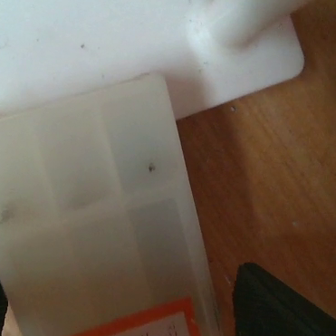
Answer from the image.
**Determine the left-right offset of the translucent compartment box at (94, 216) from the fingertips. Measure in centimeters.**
0.6 centimetres left

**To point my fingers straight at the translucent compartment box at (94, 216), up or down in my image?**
up

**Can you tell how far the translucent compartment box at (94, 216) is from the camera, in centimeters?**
7.9 centimetres

